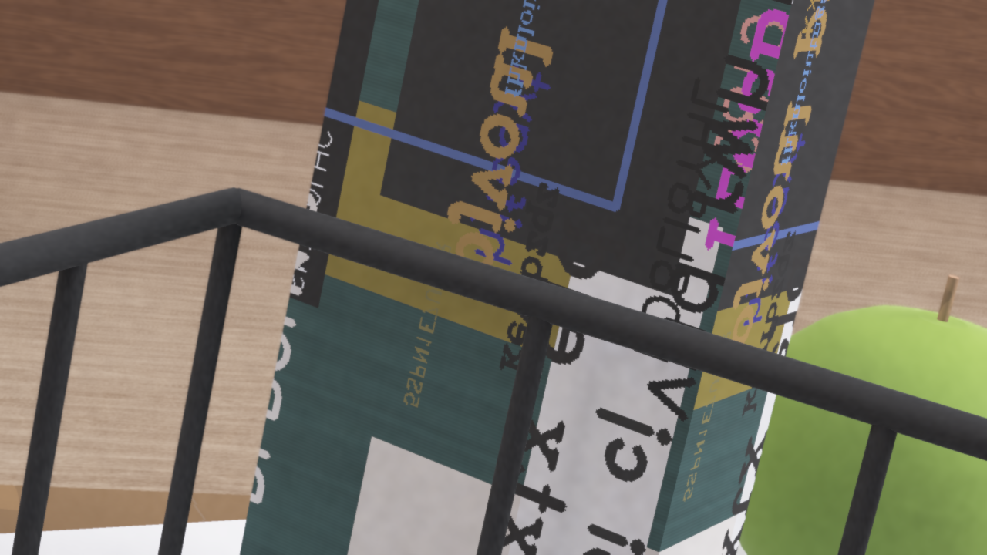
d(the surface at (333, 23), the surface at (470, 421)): 378.5 cm
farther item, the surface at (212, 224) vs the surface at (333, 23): the surface at (333, 23)
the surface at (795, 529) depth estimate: 49.3 cm
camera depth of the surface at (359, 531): 43.1 cm
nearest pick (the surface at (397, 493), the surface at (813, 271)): the surface at (397, 493)
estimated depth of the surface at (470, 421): 41.6 cm
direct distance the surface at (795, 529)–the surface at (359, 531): 10.9 cm
